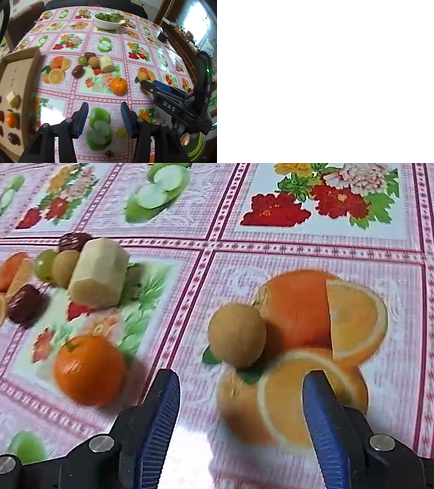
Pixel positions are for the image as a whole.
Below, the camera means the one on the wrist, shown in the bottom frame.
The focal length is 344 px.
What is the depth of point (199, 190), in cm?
23.3
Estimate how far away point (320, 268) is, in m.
0.172
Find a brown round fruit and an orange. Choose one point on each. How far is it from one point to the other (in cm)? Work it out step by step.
Brown round fruit: pixel (237, 335), depth ≈ 14.0 cm
Orange: pixel (88, 369), depth ≈ 14.0 cm
Gap across the image ≈ 6.9 cm
Depth gap = 14.0 − 14.0 = 0.0 cm
Straight-line distance = √(gap across the image² + depth gap²) = √(6.9² + 0.0²) = 6.9 cm
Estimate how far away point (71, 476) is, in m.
0.063
